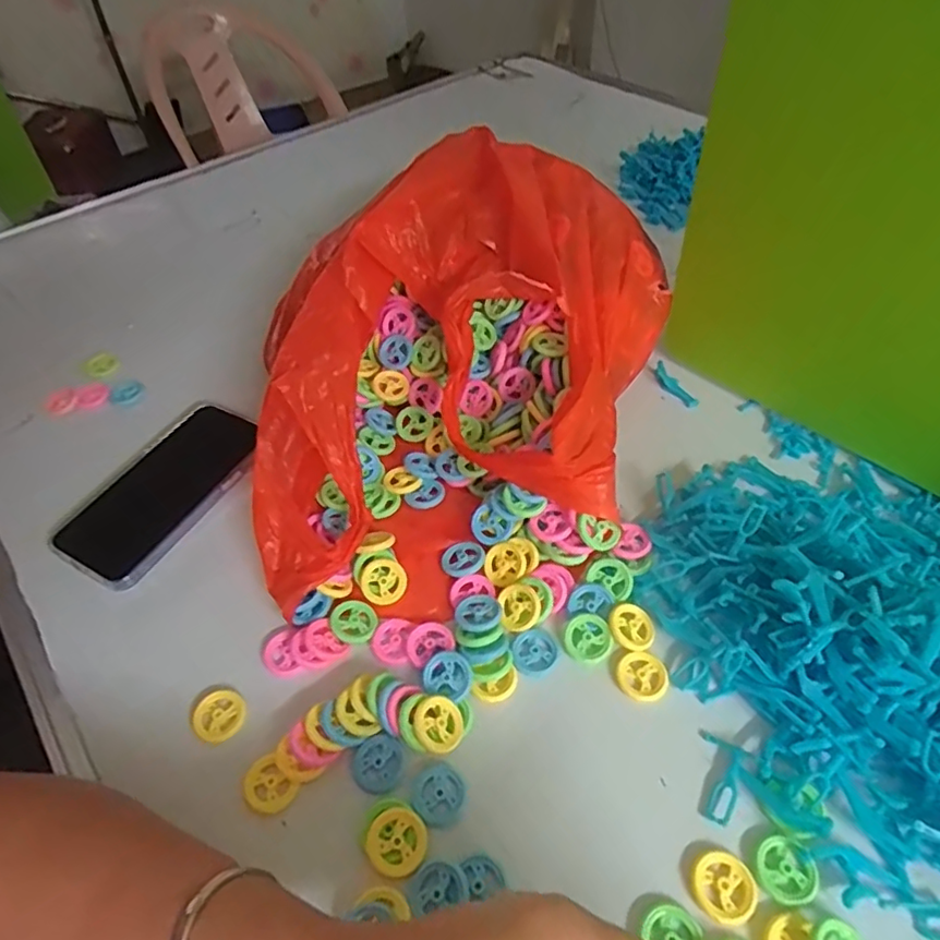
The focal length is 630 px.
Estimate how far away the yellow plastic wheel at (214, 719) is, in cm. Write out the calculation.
Edge pixels: (218, 686), (218, 744)
True span ≈ 3.4 cm
Span in pixels = 744 - 686 = 58 px
Distance = focal length × true span / span in pixels = 630 × 3.4 / 58 = 36.9 cm
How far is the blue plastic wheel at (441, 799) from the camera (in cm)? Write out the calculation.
Edge pixels: (438, 762), (438, 828)
True span ≈ 3.5 cm
Span in pixels = 828 - 762 = 66 px
Distance = focal length × true span / span in pixels = 630 × 3.5 / 66 = 33.4 cm
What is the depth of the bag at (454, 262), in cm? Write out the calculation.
Edge pixels: (447, 136), (447, 617)
True span ≈ 35.1 cm
Span in pixels = 617 - 136 = 481 px
Distance = focal length × true span / span in pixels = 630 × 35.1 / 481 = 46.0 cm
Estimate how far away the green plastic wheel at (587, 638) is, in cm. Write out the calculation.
Edge pixels: (562, 639), (613, 639)
True span ≈ 3.1 cm
Span in pixels = 613 - 562 = 51 px
Distance = focal length × true span / span in pixels = 630 × 3.1 / 51 = 38.3 cm
